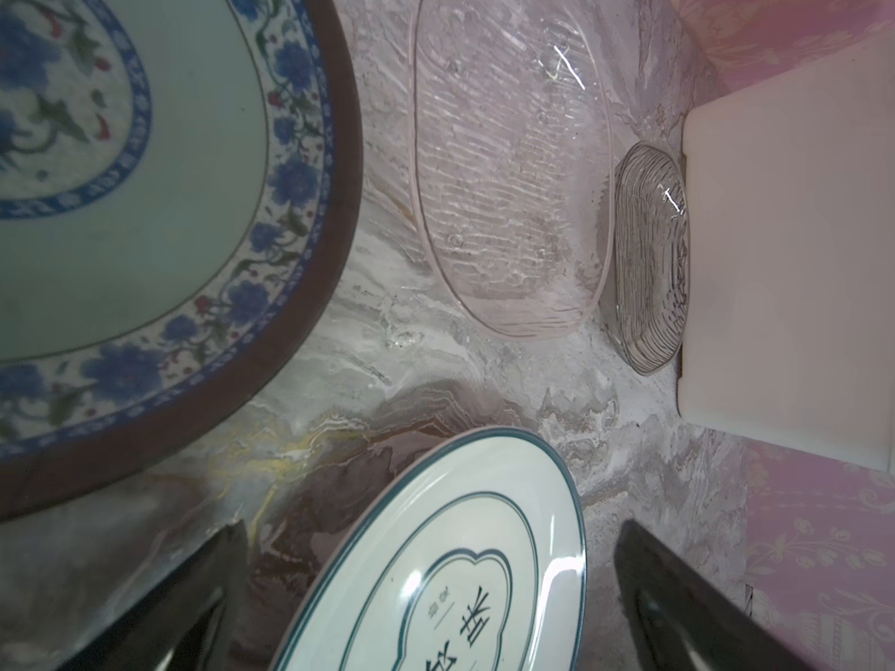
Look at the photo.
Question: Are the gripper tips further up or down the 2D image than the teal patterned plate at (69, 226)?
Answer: down

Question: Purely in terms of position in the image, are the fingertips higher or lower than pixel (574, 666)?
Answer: higher

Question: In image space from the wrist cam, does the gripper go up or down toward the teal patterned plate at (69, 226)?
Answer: up

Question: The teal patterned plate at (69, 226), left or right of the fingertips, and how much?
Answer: left by 0.077 m

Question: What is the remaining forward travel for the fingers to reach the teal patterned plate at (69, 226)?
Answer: about 0.019 m

